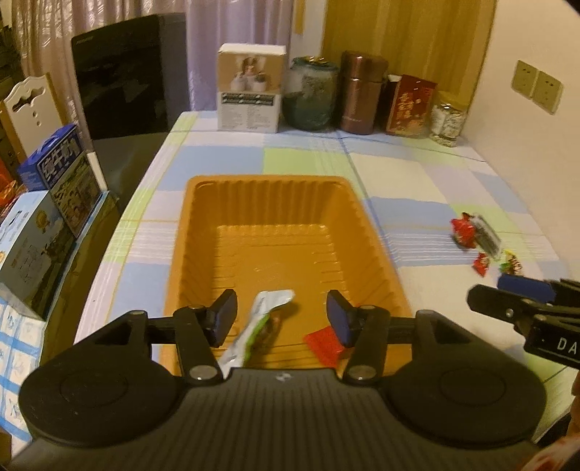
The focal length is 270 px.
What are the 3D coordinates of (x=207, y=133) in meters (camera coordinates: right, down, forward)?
(-0.162, -0.206, 0.548)

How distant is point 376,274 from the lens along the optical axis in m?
0.262

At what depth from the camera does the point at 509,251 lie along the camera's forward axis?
364 mm

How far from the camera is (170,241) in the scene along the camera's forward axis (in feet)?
1.095

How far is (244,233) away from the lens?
1.159ft

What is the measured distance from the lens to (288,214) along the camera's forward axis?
36.4 cm

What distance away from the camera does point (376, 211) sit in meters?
0.412

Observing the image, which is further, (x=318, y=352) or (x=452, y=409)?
(x=318, y=352)

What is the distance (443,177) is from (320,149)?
0.280m

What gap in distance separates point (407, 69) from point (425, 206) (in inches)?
16.60

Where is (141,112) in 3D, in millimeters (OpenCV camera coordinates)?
(-426, -352, 683)

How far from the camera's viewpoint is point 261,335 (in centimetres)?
23.3

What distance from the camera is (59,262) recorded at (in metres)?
0.543

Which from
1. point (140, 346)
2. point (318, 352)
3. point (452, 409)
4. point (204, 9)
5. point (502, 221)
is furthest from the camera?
point (204, 9)

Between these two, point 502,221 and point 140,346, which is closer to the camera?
point 140,346

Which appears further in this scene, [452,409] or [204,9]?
[204,9]

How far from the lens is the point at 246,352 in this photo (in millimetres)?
211

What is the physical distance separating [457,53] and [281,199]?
0.697m

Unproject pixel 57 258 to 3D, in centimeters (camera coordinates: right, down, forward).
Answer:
(-60.3, 8.1, 53.4)

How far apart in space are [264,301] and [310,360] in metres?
0.075

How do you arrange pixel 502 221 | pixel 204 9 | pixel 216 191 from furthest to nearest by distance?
1. pixel 204 9
2. pixel 502 221
3. pixel 216 191

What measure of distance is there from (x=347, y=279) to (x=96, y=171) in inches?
35.32

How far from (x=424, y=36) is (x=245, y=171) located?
1.966 ft
